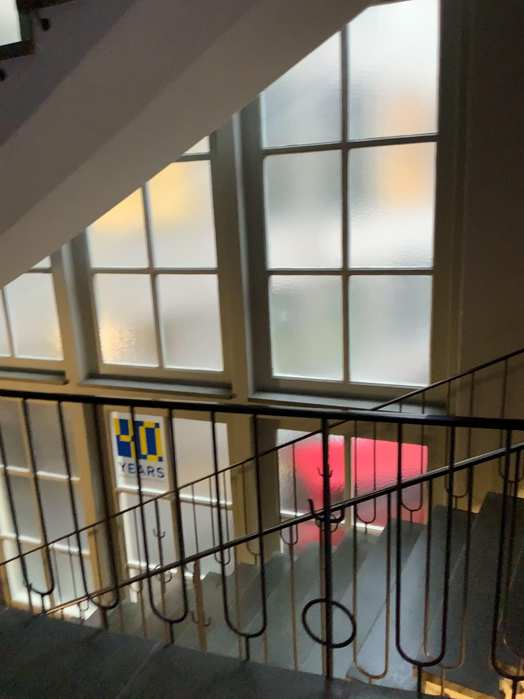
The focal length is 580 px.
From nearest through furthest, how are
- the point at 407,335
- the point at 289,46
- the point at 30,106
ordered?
the point at 30,106
the point at 289,46
the point at 407,335

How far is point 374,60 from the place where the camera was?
152 inches

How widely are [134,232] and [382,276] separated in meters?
2.09

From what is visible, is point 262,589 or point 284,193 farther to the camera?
point 284,193

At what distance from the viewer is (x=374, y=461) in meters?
4.32

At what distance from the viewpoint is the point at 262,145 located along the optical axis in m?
4.26

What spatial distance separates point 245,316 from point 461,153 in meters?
1.92

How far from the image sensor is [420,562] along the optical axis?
123 inches

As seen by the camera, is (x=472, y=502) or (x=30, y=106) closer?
(x=30, y=106)

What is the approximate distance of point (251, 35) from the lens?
104 inches

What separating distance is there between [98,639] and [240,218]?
3.01m

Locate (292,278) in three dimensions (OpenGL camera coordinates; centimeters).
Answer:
(24, 48, -441)

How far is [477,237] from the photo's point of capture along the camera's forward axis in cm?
362

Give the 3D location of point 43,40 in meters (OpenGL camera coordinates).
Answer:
(-0.92, 1.28, -2.46)

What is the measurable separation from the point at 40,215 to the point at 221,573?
228 cm

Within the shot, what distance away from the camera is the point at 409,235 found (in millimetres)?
4031

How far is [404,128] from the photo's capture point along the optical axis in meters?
3.88

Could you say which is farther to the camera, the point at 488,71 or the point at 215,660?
the point at 488,71

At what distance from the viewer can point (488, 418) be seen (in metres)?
3.82

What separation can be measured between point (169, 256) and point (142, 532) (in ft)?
9.75

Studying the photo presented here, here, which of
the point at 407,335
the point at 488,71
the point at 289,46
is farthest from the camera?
the point at 407,335

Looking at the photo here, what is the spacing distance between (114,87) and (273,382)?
265 cm

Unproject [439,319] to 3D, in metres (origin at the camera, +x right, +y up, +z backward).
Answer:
(1.25, 0.16, -4.05)
